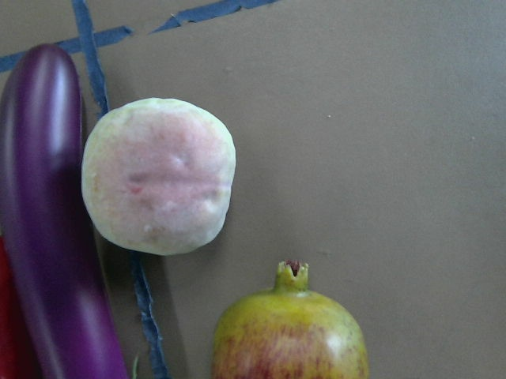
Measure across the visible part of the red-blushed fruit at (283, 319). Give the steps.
Real span: about 6.1 cm
Opposite edges: (220, 319), (354, 319)
Apparent span = 354 - 220 = 134 px
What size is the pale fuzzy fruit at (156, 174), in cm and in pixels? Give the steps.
Real span: about 7.2 cm
Opposite edges: (144, 251), (169, 99)
Apparent span = sqrt((169 - 144)^2 + (251 - 99)^2) = 154 px
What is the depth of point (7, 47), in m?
0.23
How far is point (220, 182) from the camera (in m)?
0.17
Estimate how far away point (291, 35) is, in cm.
23.4
